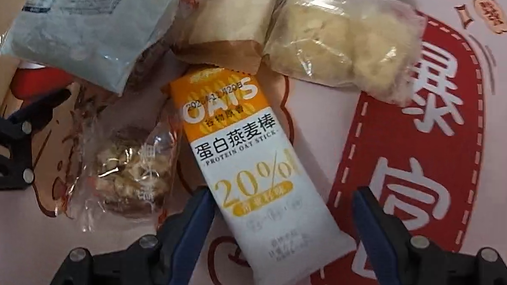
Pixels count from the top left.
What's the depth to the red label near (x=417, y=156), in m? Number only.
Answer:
0.138
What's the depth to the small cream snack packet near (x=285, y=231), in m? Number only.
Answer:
0.108
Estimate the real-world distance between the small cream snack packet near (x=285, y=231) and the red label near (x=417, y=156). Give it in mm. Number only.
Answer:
88
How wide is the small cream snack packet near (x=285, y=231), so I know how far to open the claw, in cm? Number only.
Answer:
4.2
